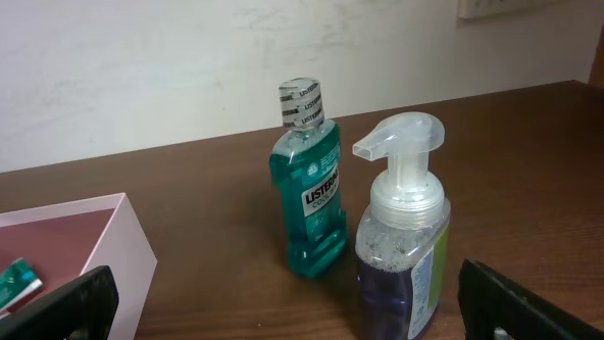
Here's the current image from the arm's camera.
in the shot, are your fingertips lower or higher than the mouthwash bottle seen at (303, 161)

The fingertips are lower in the shot.

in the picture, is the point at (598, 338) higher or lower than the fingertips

In the picture, the point at (598, 338) appears lower than the fingertips.

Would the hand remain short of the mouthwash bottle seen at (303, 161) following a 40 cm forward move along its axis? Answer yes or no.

No.

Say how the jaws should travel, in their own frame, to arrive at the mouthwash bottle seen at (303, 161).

It's 2.1 cm right, 3.3 cm down and 15.7 cm forward in the gripper's frame.

